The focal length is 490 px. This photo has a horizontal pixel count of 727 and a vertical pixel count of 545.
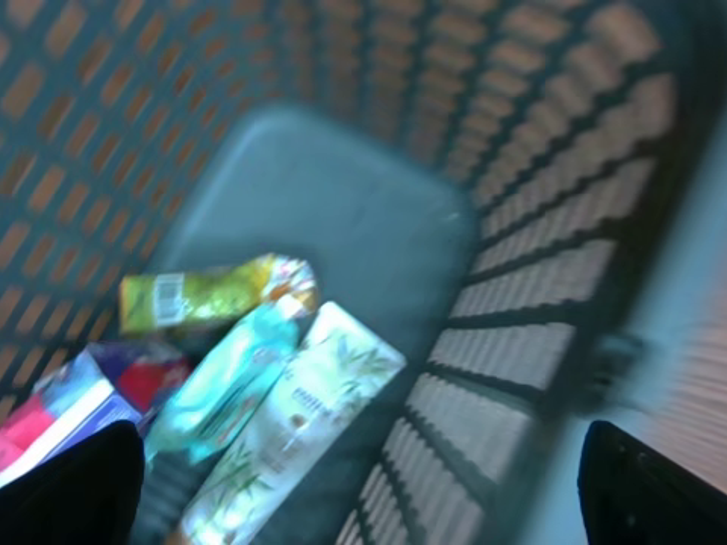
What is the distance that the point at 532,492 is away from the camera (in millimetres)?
148

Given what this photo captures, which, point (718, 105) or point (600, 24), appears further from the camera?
point (600, 24)

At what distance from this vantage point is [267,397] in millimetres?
364

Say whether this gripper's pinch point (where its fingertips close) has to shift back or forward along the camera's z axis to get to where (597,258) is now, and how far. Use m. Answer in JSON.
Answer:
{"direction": "forward", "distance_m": 0.086}

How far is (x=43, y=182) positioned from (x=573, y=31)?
278 millimetres

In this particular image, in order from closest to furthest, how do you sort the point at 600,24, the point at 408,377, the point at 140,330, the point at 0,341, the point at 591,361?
1. the point at 591,361
2. the point at 600,24
3. the point at 0,341
4. the point at 140,330
5. the point at 408,377

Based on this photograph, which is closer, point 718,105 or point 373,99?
point 718,105

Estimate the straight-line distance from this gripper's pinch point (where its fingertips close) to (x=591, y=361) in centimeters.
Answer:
9.3

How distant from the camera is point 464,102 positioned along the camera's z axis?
12.06 inches

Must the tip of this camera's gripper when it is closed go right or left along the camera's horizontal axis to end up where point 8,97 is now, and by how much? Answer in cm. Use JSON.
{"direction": "left", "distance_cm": 16.2}

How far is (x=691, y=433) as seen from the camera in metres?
0.40

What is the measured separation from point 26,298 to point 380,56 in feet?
0.87

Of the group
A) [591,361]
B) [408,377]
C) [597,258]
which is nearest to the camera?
[591,361]

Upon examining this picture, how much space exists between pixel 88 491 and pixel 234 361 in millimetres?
254

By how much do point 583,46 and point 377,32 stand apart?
4.74 inches

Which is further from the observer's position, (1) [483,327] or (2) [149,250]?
(2) [149,250]

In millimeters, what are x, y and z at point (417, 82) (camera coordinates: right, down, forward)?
(34, -120, 312)

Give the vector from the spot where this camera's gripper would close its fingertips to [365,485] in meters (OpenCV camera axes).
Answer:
(0.004, 0.121, 0.263)

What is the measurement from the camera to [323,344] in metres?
0.37

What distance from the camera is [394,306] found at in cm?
39.2

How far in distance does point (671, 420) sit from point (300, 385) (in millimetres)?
307

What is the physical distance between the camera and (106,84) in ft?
0.89

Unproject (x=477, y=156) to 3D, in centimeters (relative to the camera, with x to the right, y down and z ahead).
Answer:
(8.0, -8.1, 34.5)

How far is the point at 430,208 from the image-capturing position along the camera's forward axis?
1.336 feet

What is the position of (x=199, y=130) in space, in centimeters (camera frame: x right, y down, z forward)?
(-12.5, -10.7, 37.0)

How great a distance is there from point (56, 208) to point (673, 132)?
307 millimetres

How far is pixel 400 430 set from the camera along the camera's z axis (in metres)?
0.34
